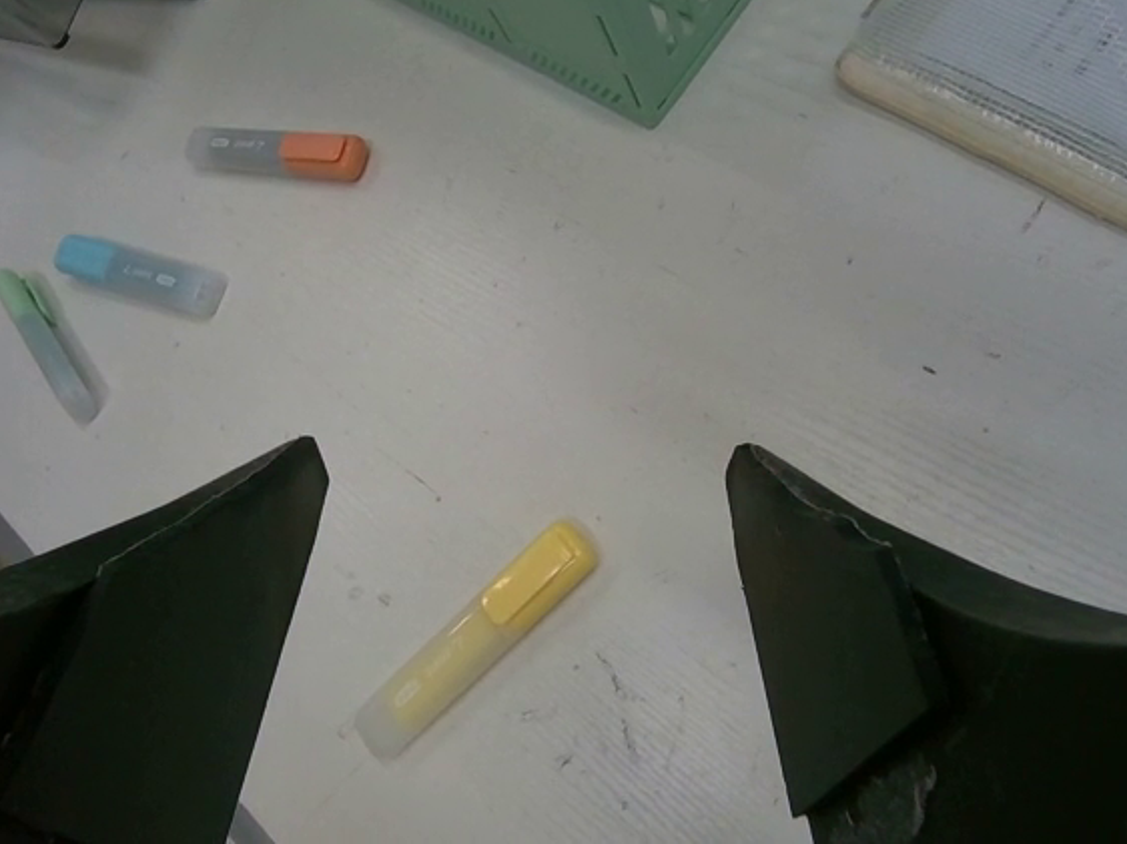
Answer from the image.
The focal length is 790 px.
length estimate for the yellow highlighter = 12.5cm.
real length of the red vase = Not in this picture.
